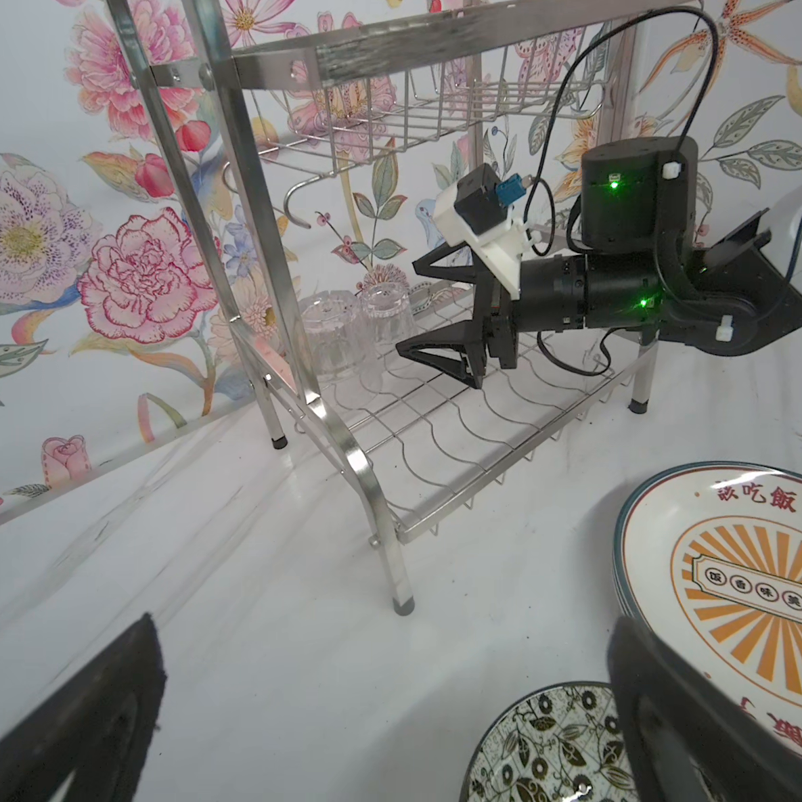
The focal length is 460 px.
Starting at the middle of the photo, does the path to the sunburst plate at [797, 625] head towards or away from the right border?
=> towards
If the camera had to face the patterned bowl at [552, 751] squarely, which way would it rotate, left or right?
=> right
